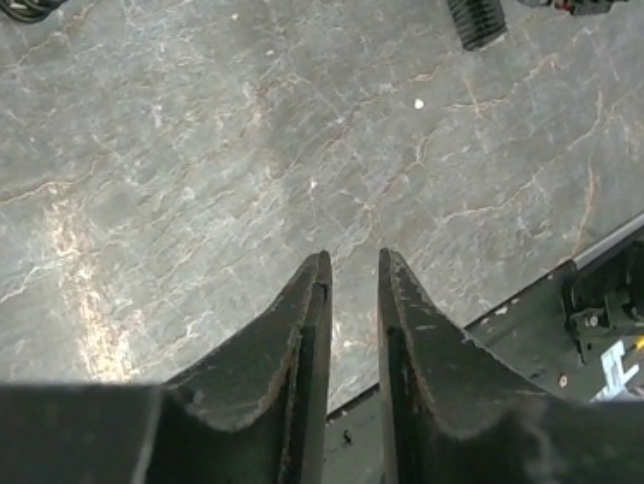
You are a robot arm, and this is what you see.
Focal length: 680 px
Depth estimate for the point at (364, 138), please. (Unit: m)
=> Approximately 0.391 m.
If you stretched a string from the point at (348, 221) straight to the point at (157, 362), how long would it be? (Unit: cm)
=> Just about 13.1 cm.
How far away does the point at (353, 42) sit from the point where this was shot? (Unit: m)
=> It's roughly 0.384 m from the lens.
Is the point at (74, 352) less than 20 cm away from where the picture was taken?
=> Nope
